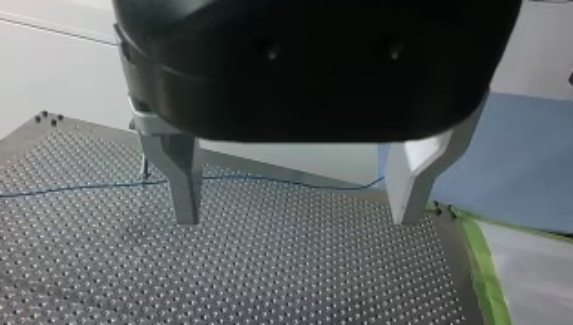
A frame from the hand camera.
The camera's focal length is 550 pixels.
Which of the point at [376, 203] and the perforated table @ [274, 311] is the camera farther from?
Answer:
the point at [376, 203]
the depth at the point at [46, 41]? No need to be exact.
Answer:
1.48 m
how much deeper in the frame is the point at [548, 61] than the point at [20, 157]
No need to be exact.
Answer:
0.73 m
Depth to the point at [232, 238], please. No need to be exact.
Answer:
0.82 m
